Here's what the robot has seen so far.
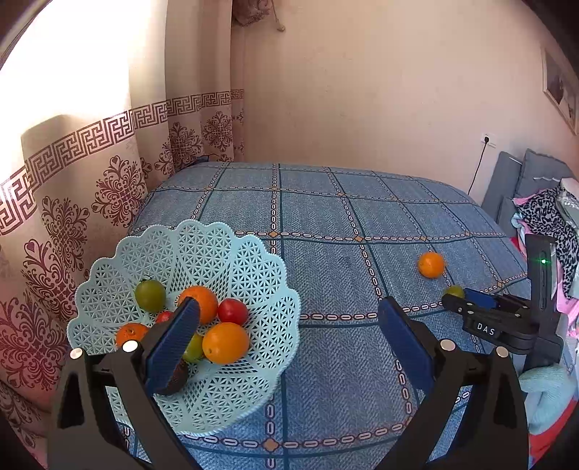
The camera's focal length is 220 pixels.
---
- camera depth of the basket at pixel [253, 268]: 22cm
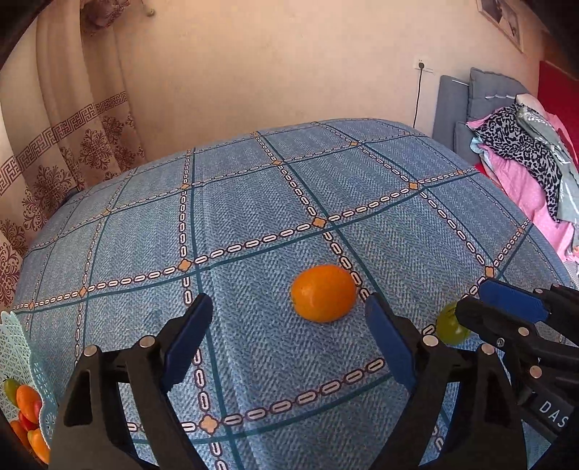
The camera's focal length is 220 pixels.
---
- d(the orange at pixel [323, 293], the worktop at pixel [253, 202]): 14cm
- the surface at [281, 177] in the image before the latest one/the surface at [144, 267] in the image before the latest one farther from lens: The surface at [281, 177] in the image before the latest one
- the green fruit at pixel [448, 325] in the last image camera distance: 11cm
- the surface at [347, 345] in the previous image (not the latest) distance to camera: 20cm
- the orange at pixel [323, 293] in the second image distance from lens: 13cm
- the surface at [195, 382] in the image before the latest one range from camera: 15cm
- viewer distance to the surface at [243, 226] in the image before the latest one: 32cm
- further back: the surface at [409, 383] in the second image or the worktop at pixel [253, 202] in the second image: The worktop at pixel [253, 202] in the second image
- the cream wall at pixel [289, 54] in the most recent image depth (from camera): 73cm
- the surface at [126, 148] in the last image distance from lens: 73cm
